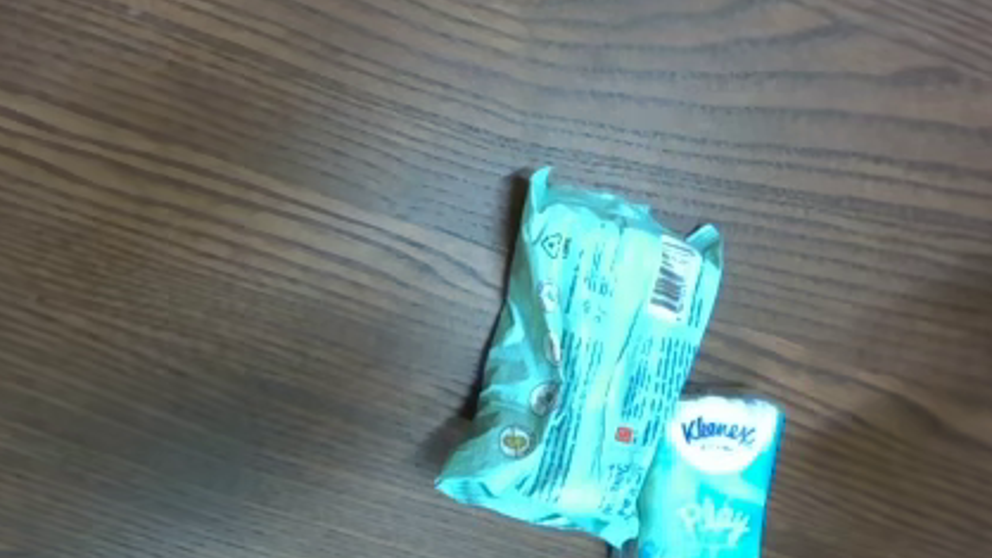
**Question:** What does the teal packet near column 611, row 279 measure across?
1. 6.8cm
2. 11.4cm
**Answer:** 1. 6.8cm

